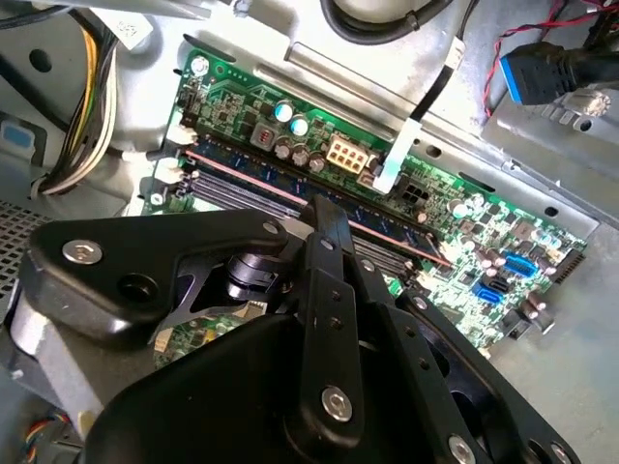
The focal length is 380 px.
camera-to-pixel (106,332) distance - 63 mm
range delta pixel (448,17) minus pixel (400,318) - 82 mm
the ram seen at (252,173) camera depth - 172 mm
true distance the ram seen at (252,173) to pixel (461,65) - 117 mm
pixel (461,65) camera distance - 189 mm
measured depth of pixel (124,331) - 63 mm
